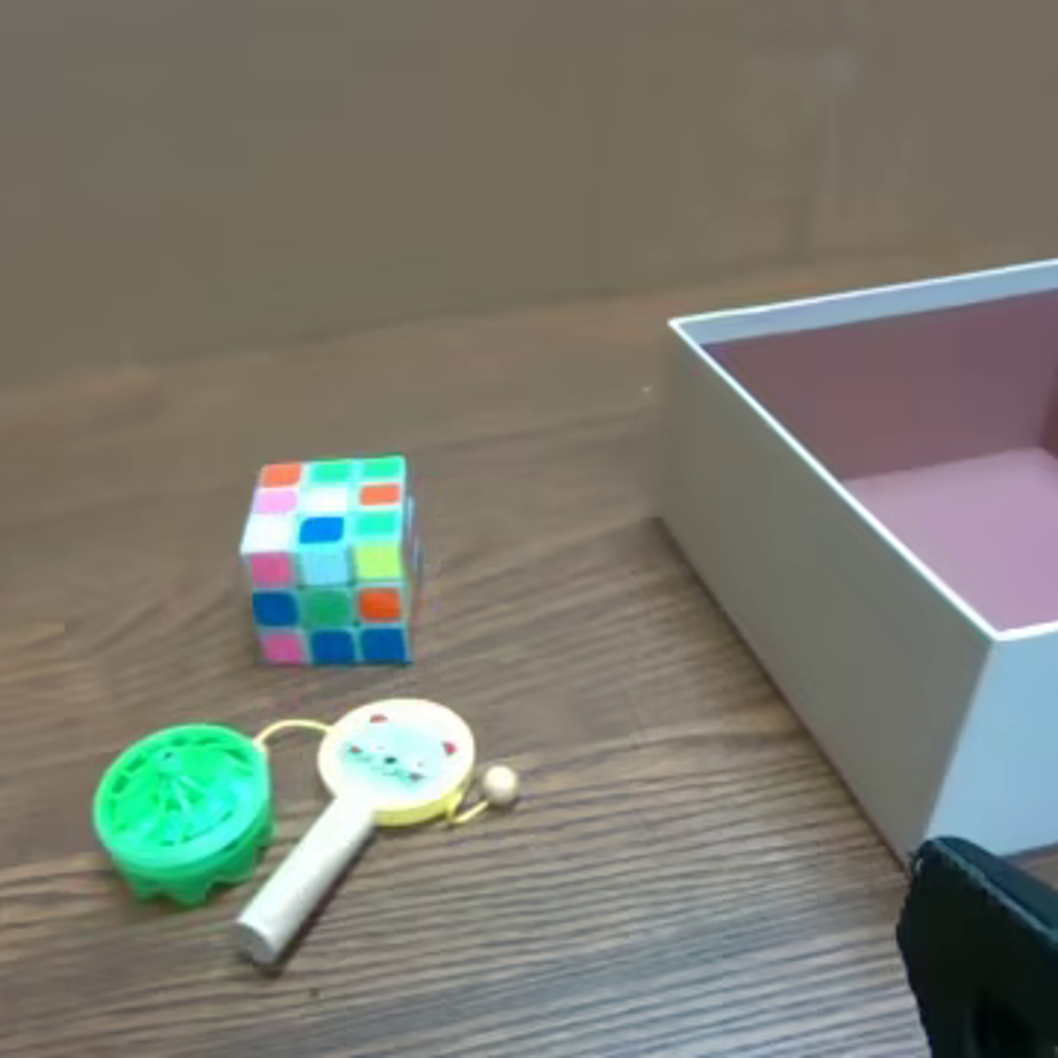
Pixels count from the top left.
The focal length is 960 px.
The width of the green round toy is 2 inches.
Looking at the green round toy and the colourful puzzle cube, the camera sits closer to the green round toy.
